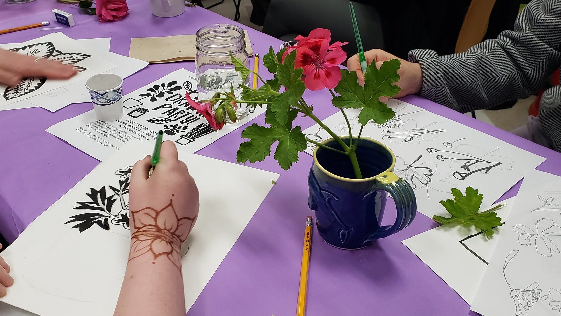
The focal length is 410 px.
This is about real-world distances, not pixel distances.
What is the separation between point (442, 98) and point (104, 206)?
0.72 m

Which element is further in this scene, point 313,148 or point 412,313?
point 313,148

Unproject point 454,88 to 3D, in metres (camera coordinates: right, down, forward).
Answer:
(0.39, -0.16, 0.92)

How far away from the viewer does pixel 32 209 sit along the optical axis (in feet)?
1.93

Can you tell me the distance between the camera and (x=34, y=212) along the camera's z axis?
0.58m

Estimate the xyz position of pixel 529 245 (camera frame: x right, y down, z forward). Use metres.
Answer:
(0.34, 0.12, 0.56)

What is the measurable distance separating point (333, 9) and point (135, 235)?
4.21 ft

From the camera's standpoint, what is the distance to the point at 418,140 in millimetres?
760

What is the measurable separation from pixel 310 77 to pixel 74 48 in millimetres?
768

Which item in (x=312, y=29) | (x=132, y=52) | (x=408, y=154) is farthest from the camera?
(x=312, y=29)

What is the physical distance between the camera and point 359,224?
51 cm

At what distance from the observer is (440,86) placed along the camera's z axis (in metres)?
0.89

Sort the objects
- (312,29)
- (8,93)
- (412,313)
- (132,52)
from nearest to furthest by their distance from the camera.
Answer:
(412,313)
(8,93)
(132,52)
(312,29)

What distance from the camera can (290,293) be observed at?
0.48m

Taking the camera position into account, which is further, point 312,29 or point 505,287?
point 312,29

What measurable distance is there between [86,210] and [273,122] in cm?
32

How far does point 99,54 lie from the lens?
1.02 meters

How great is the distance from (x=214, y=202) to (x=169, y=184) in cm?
9

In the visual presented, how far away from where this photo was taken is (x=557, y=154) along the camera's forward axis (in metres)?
0.74

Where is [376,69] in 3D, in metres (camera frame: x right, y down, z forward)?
(0.11, -0.10, 0.45)

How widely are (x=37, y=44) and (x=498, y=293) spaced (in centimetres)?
114

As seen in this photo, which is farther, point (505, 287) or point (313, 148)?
point (313, 148)

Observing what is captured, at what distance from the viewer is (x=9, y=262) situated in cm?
51
